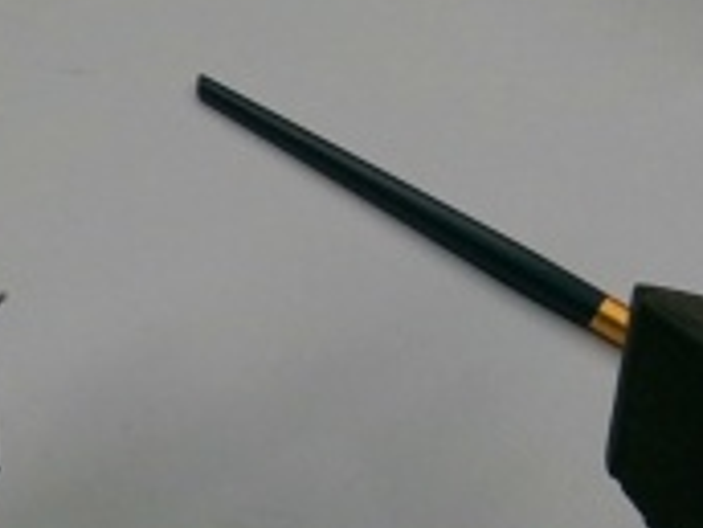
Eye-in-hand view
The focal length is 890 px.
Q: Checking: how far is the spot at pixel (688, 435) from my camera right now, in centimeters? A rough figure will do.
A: About 9 cm.
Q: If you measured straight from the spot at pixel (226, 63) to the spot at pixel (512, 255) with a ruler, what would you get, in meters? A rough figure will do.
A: Around 0.09 m, point to point.
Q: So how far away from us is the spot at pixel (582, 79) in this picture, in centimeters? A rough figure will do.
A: 24 cm or so.
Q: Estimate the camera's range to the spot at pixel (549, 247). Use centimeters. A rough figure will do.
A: About 21 cm from the camera.
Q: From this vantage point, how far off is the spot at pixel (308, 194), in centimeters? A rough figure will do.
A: 21 cm from the camera.
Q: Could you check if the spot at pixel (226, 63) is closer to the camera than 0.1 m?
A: nope
